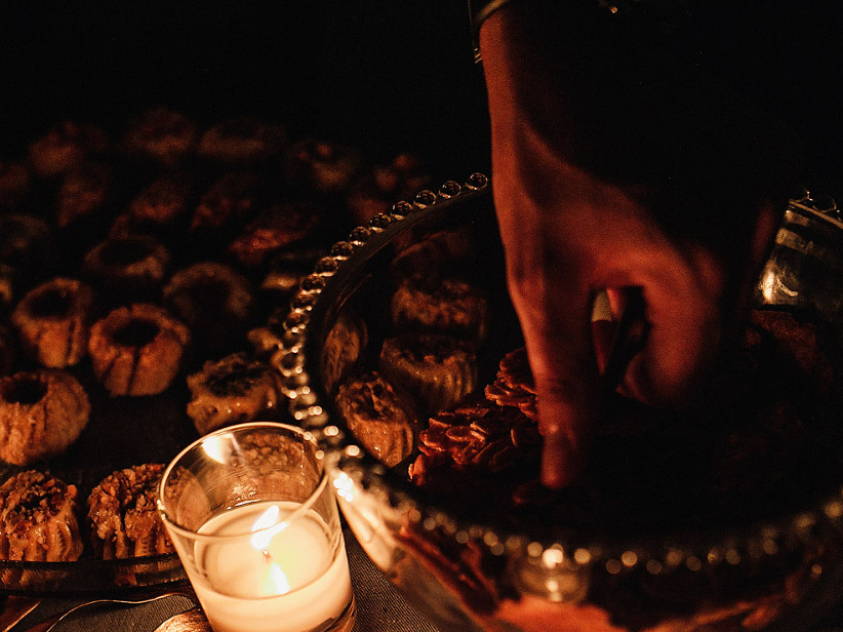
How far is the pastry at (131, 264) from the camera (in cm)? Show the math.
Edges: (81, 268), (167, 268)
Physical size ~ 4.8 cm
Size in the image = 167 - 81 = 86 px
Focal length ~ 1530 px
Distance from the camera = focal length * physical size / size in the image = 1530 * 4.8 / 86 = 85.4 cm
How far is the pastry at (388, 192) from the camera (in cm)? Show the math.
Edges: (347, 207), (424, 164)
Physical size ~ 5.1 cm
Size in the image = sqrt((424 - 347)**2 + (207 - 164)**2) = 88 px
Distance from the camera = focal length * physical size / size in the image = 1530 * 5.1 / 88 = 88.7 cm
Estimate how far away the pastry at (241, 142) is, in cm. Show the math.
Edges: (199, 143), (285, 143)
Physical size ~ 5.3 cm
Size in the image = 285 - 199 = 86 px
Distance from the camera = focal length * physical size / size in the image = 1530 * 5.3 / 86 = 94.3 cm
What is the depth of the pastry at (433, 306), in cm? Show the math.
Edges: (391, 299), (488, 315)
Physical size ~ 4.2 cm
Size in the image = sqrt((488 - 391)**2 + (315 - 299)**2) = 98 px
Distance from the camera = focal length * physical size / size in the image = 1530 * 4.2 / 98 = 65.6 cm
